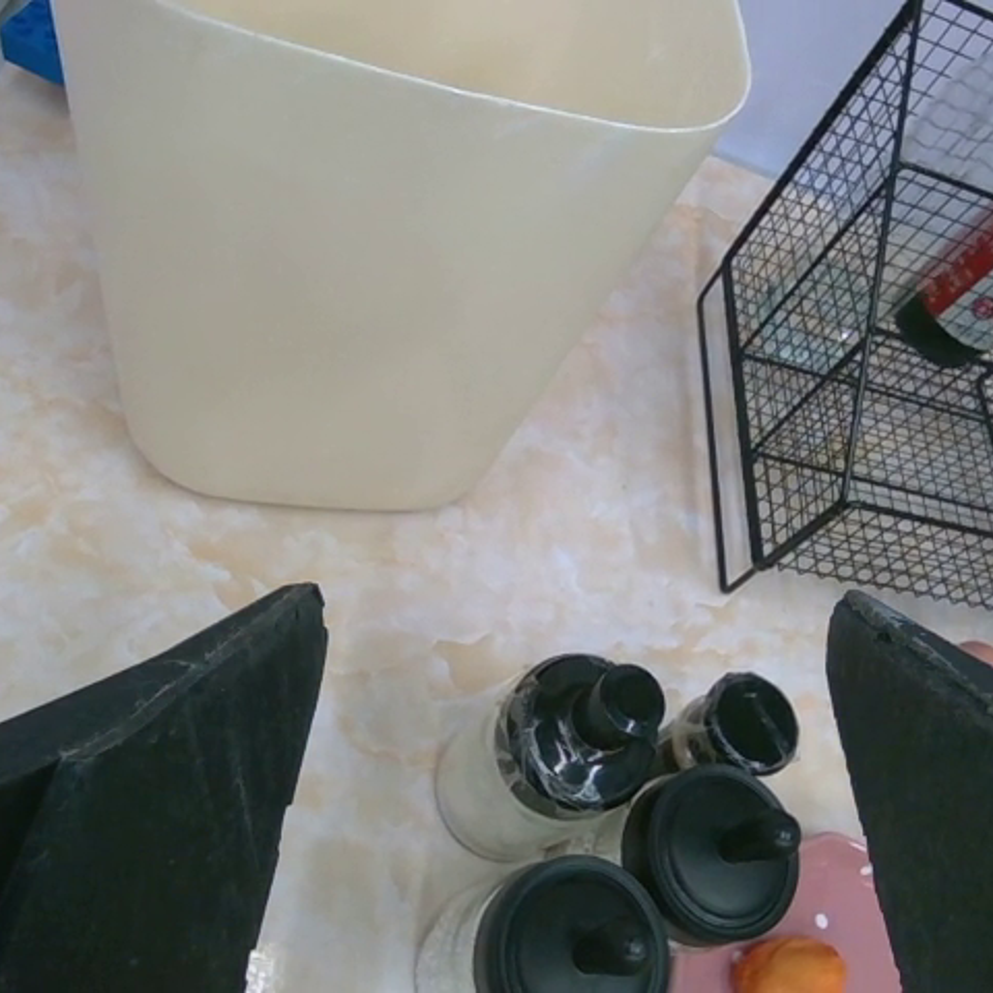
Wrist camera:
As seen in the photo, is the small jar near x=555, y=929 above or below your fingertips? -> below
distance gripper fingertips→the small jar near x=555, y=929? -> 17.9 cm
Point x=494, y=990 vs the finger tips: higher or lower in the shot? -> lower
